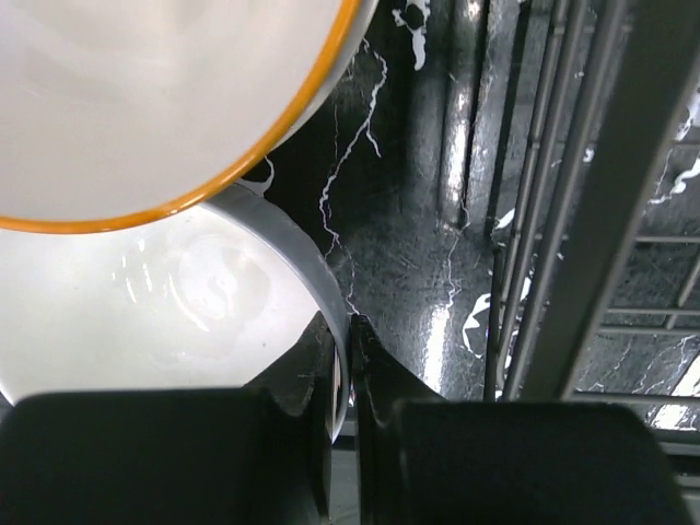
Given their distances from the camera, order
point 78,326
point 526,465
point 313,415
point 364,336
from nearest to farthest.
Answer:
point 526,465, point 313,415, point 364,336, point 78,326

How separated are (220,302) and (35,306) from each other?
0.056 m

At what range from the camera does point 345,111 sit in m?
0.147

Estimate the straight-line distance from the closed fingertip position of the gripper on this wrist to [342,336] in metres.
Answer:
0.028

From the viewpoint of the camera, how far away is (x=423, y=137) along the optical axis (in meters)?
0.149

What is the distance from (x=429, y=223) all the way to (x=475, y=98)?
0.049 m

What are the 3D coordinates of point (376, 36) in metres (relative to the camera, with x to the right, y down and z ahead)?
(0.008, -0.072, 0.133)

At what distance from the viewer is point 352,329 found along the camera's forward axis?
0.427 ft

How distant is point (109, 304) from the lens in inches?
5.78

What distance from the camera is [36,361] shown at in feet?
0.448

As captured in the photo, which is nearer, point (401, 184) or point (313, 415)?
point (313, 415)

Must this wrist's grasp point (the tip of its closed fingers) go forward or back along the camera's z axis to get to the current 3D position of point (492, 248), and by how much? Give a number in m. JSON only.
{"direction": "forward", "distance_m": 0.023}

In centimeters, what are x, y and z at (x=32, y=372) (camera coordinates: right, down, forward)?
(-10.4, 3.4, 13.7)

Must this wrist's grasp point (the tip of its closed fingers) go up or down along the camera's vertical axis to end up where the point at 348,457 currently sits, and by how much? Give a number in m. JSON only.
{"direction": "down", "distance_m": 0.099}

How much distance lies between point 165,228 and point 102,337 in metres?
0.046

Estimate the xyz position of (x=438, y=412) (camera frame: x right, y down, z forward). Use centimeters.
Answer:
(0.8, 1.3, 3.9)

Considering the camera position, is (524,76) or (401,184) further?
(401,184)

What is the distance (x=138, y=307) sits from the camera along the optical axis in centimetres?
15.2

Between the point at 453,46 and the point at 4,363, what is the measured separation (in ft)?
0.564

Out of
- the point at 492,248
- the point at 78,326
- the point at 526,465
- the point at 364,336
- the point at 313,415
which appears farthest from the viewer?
the point at 492,248

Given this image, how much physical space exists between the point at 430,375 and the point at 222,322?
0.373 ft

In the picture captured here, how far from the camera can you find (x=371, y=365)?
9.6 cm

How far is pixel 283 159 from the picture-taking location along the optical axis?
159mm

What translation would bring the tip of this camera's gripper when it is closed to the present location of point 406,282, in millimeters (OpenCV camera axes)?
(26, -12, 36)

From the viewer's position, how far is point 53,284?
13.3 cm

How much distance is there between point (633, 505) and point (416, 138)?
136 mm
